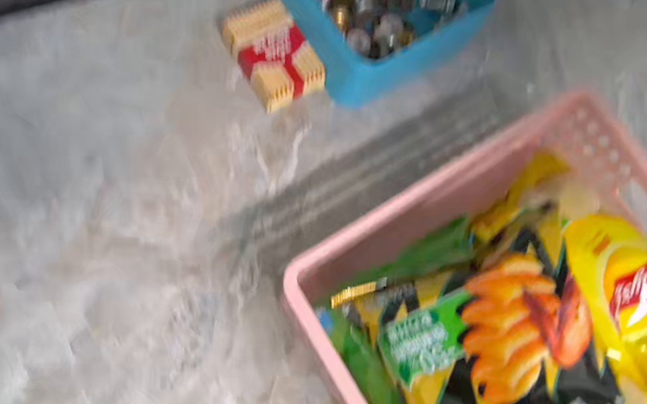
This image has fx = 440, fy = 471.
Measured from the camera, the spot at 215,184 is 39.9 cm away.
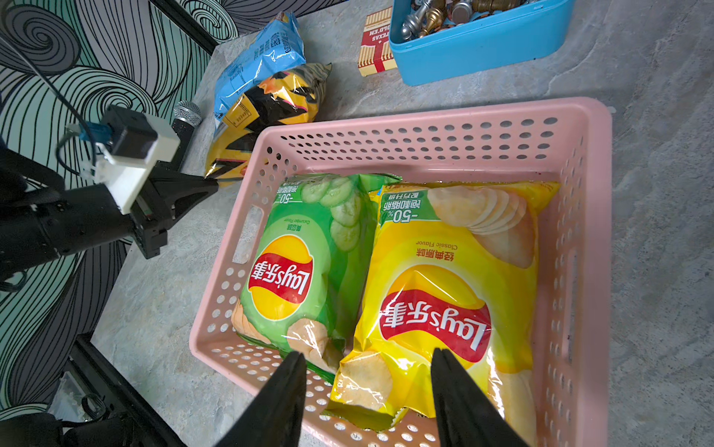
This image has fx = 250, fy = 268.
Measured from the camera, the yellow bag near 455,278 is 18.2 cm away.
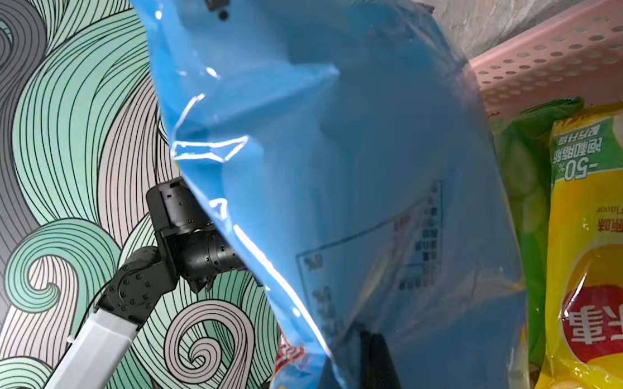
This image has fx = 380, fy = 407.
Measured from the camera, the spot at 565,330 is 19.0 cm away.
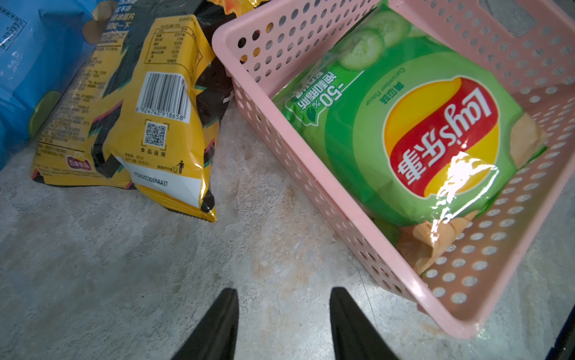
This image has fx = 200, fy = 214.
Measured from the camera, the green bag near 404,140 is 14.8 cm away.
